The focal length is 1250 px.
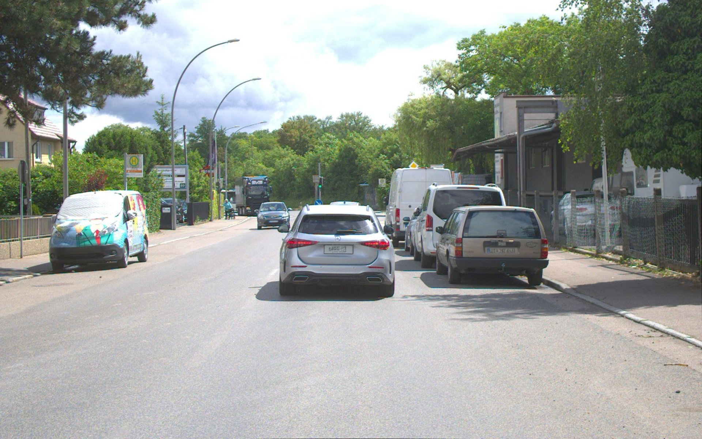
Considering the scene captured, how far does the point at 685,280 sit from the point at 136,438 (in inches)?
605

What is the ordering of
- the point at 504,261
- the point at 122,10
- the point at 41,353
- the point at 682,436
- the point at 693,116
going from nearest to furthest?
the point at 682,436 < the point at 41,353 < the point at 693,116 < the point at 504,261 < the point at 122,10

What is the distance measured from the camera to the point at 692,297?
1874 centimetres

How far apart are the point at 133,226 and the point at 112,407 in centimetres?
2053

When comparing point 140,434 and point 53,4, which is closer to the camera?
point 140,434

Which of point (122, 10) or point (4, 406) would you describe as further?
point (122, 10)

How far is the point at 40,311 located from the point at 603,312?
7990 mm

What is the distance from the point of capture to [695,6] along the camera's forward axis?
802 inches

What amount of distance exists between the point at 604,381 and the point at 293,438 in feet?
12.2

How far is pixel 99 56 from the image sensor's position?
2843 centimetres

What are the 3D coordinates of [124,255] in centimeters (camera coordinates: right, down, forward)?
(-515, 92, 2879)

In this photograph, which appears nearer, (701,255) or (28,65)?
(701,255)

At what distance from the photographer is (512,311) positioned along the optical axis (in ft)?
57.8

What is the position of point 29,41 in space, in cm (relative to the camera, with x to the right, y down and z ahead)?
(-671, -364, 2638)

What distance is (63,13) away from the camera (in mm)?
23830

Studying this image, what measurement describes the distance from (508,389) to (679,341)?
4.58m

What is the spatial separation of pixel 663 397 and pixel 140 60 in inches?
819

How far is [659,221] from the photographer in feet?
81.5

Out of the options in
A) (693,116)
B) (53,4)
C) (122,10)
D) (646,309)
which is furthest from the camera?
(122,10)

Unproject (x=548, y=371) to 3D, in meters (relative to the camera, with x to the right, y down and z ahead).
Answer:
(1.79, 1.40, 11.24)

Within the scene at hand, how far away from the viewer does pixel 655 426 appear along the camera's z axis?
8.65 meters

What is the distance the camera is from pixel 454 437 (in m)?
8.15

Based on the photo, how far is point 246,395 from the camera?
977 cm
